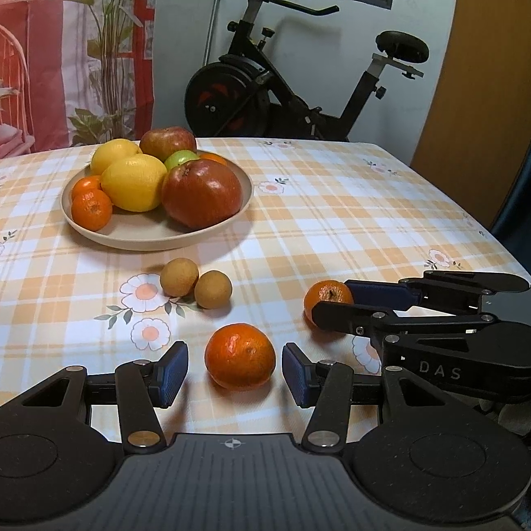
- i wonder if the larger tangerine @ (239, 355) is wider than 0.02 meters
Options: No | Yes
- Yes
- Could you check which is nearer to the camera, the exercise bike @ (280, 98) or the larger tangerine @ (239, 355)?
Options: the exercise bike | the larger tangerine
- the larger tangerine
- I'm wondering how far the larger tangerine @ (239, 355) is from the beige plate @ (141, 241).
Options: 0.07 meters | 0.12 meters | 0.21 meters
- 0.12 meters
